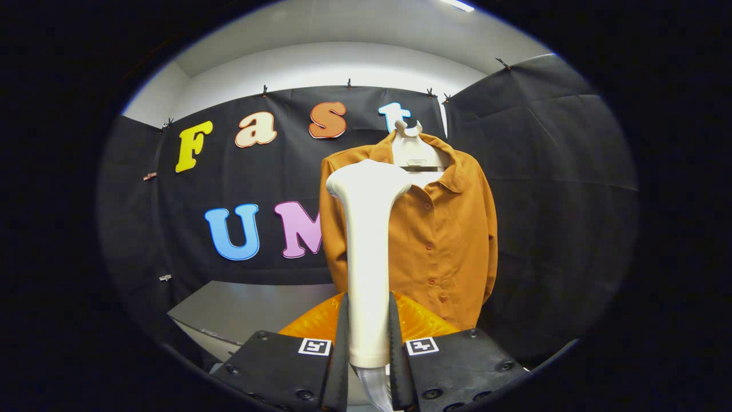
Out of the garment steamer near (366, 252) and the grey table near (246, 312), closest to the camera is the garment steamer.
The spot at pixel (333, 109) lies at roughly 858 mm from the camera.
In this image, the depth of the spot at pixel (309, 274) is roughly 882 mm.
Looking through the camera, the spot at pixel (468, 185) is about 403 mm away.
The distance between the camera and the spot at pixel (306, 180) comes out to 856 mm.
The spot at pixel (454, 161) appears at a camera distance of 386 mm.
Seen from the camera, the spot at pixel (308, 177) lies at a depth of 858 mm.
